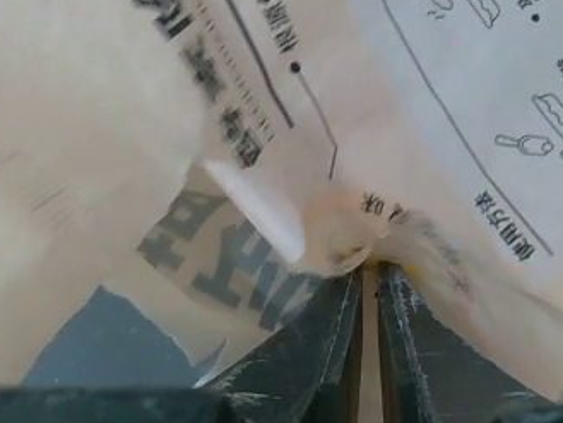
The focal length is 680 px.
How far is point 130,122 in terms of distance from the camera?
11.3 cm

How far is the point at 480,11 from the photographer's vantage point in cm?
15.0

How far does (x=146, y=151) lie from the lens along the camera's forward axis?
11.4 cm

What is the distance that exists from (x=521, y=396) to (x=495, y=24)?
0.331 ft

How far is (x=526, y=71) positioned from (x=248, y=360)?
0.320 feet

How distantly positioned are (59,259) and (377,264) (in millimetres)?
61

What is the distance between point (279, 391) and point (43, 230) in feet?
0.166

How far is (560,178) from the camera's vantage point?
0.471ft

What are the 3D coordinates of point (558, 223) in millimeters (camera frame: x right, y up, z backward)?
(61, -3, -141)

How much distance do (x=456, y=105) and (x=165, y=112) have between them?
67 millimetres

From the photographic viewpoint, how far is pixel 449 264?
0.458 feet

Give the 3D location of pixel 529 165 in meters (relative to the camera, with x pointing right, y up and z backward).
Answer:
(0.055, 0.010, -0.145)

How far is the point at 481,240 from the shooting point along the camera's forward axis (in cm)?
14.1

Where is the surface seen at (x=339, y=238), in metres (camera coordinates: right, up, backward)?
(0.012, -0.005, -0.134)

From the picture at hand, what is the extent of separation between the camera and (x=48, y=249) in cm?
11.1

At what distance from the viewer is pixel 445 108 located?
0.480 feet

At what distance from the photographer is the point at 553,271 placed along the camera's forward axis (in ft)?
0.459
